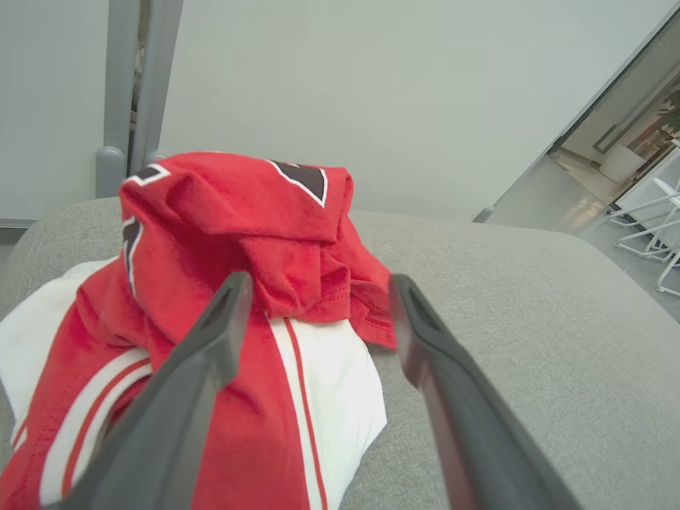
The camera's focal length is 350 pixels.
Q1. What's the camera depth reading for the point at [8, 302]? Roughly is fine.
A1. 22 centimetres

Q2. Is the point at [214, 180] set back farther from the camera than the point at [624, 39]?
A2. no

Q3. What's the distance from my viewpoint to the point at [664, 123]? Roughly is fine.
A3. 355 centimetres

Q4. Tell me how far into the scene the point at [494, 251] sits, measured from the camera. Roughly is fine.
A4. 55 centimetres

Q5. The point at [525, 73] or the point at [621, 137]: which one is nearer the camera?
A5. the point at [525, 73]

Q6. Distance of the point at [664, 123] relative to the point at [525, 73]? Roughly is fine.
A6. 404 centimetres

